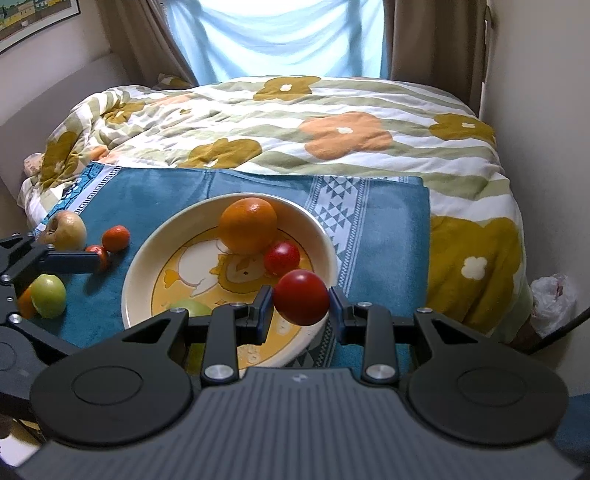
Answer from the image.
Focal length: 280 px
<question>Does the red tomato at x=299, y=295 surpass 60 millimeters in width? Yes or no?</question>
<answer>No.</answer>
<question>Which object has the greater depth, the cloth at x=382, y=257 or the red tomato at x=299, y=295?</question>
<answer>My answer is the cloth.</answer>
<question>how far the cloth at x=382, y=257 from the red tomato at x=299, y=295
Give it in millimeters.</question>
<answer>My estimate is 144 millimeters.</answer>
